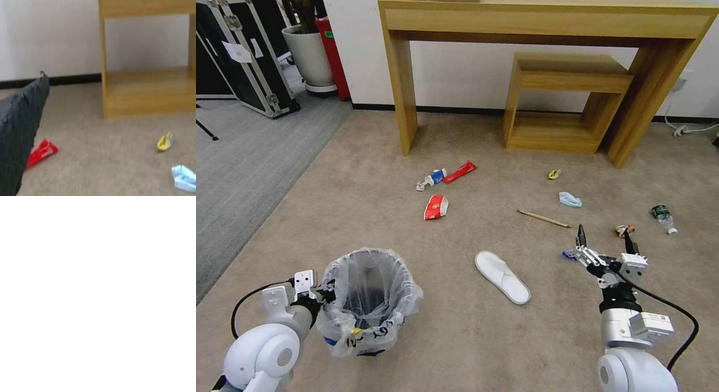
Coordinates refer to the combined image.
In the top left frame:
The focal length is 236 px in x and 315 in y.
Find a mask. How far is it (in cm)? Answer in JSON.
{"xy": [188, 179], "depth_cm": 79.7}
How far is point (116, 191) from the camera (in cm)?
80.9
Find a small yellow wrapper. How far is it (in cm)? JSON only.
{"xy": [166, 141], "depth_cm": 100.2}
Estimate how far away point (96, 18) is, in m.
1.619
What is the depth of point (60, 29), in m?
1.610
